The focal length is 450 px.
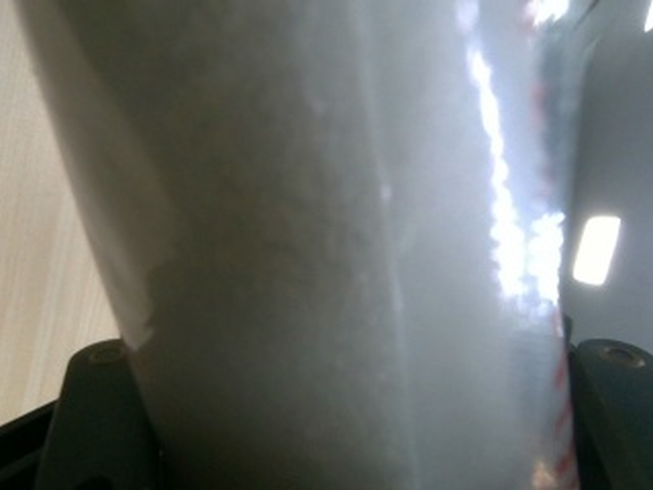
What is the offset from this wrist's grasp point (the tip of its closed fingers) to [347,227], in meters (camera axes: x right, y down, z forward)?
(0.002, -0.009, -0.057)

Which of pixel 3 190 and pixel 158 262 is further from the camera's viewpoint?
pixel 3 190

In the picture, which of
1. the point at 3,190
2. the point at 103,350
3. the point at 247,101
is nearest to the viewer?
the point at 247,101

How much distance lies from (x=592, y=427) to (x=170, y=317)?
2.44 inches

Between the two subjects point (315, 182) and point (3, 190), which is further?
point (3, 190)

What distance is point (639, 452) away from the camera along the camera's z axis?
6.0 cm

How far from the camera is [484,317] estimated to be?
6.2cm

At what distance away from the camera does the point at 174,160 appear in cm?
5.4

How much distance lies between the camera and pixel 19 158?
189 mm

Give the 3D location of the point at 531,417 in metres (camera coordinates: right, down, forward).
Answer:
(0.029, 0.025, 0.066)

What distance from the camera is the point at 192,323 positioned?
59 mm

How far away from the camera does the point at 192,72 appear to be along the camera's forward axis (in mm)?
51

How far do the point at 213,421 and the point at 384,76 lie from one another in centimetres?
5.1

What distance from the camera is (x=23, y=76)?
0.18m

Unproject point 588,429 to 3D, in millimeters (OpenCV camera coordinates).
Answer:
(38, 27, 66)

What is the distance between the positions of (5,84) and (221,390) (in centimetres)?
18.8

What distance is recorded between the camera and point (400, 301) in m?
0.06

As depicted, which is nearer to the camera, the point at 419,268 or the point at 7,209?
the point at 419,268

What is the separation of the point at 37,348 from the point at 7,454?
0.19m

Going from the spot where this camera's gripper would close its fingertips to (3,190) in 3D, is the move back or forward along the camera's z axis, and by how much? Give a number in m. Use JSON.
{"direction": "forward", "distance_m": 0.072}

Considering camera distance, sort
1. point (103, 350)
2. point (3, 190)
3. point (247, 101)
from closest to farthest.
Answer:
point (247, 101) → point (103, 350) → point (3, 190)

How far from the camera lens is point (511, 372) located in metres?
0.06

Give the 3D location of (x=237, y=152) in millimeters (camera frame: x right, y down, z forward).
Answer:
(-11, -11, 53)

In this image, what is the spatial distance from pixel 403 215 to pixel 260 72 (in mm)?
24

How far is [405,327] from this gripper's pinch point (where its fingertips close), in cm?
5.5

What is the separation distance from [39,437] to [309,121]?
2.68 inches

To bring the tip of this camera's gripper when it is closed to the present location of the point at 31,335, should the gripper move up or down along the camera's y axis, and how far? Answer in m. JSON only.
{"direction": "down", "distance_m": 0.041}
